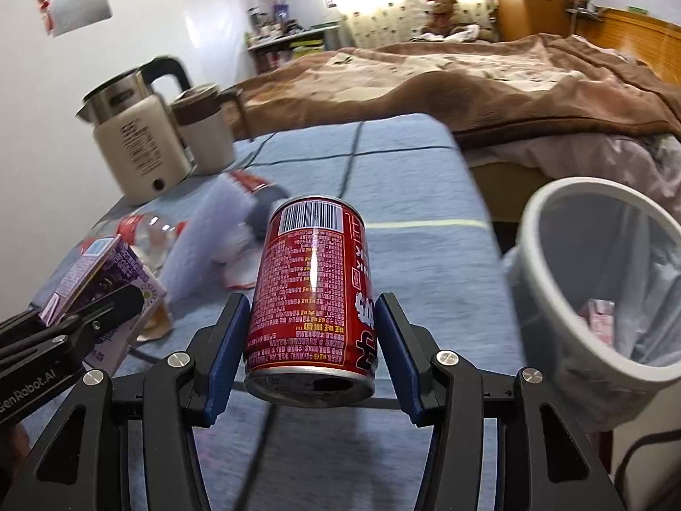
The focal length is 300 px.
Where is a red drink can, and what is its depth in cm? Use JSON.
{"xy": [312, 298], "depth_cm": 9.8}
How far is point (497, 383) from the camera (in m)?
0.065
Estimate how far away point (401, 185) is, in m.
0.299
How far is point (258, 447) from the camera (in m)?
0.133
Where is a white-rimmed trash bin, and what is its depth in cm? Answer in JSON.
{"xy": [537, 240], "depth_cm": 18.9}
